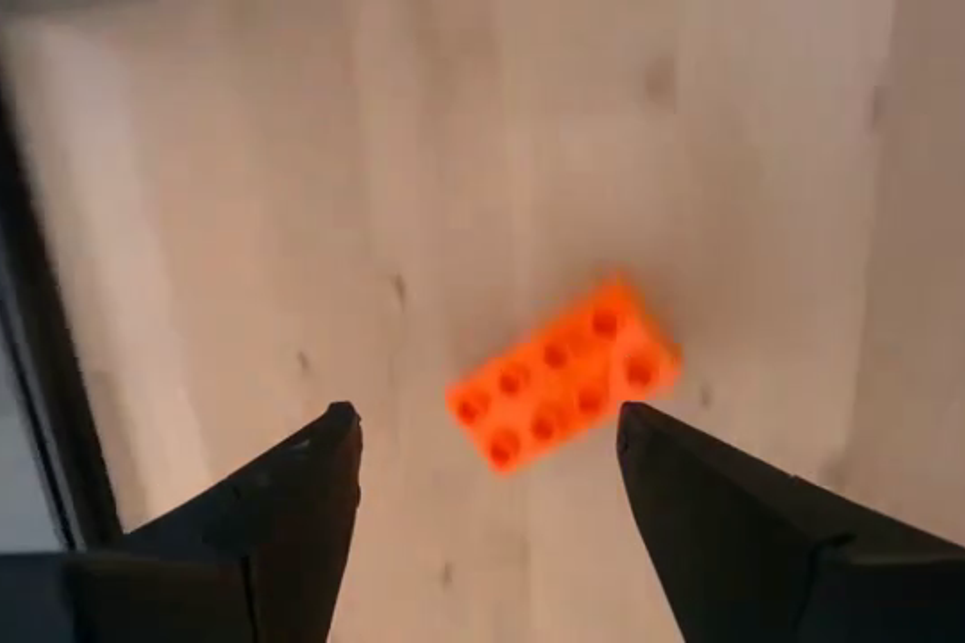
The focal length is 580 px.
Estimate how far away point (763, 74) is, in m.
0.140
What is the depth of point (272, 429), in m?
0.235
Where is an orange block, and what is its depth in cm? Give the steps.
Position in the image: (563, 372)
Opposite edges: (530, 332), (596, 425)
Size in pixels = √((596 - 530)² + (425 - 332)²) = 114 px
Actual size ≈ 3.2 cm
Depth = focal length × actual size / size in pixels = 580 × 3.2 / 114 = 16.3 cm
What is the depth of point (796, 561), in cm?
6.2
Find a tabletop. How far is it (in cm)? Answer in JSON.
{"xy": [231, 213], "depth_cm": 21.1}
